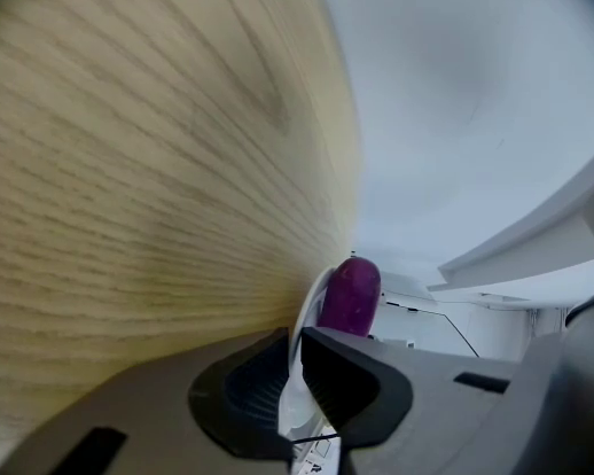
How far away from the viewer does the eggplant at x=352, y=293 sit?
Answer: 0.14 metres
Let me check the distance from the spot at x=263, y=155 to the eggplant at x=352, y=293.
Answer: 0.12 metres
Can you tell how far the spot at x=292, y=239 is from the camera?
Answer: 0.13 metres
From the spot at x=447, y=287, how far is the spot at x=292, y=239?
Answer: 1.75 metres
Out of the spot at x=447, y=287 and the spot at x=253, y=236, which is closer in?
Answer: the spot at x=253, y=236
How far away does the spot at x=417, y=212 sit from the point where this was shot?
Answer: 0.59 metres
What distance separates the spot at x=407, y=297 from the camera?
Answer: 1.70 metres
